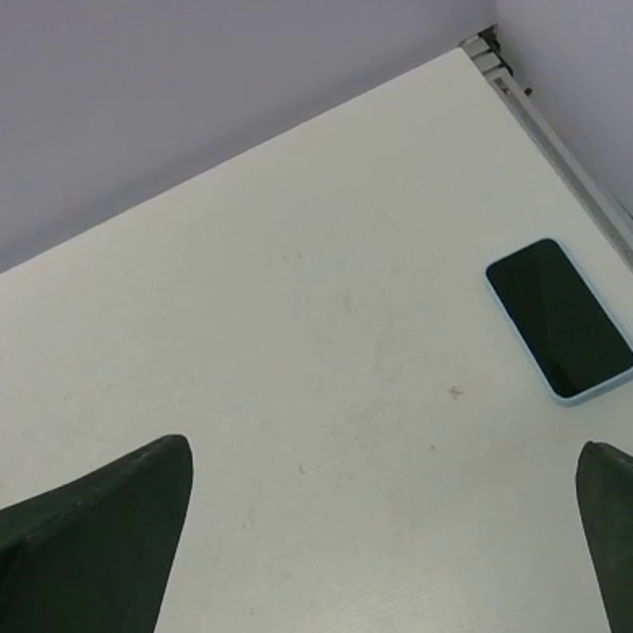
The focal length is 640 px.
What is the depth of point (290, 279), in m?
0.622
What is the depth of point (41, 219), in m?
0.704
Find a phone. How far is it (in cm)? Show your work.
Pixel: (578, 345)
Opposite edges: (524, 343), (598, 298)
Size in pixels = sqrt((598 - 524)**2 + (343 - 298)**2) = 87 px
Real size ~ 7.3 cm
Distance = focal length * real size / size in pixels = 640 * 7.3 / 87 = 53.7 cm
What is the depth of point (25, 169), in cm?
64.8
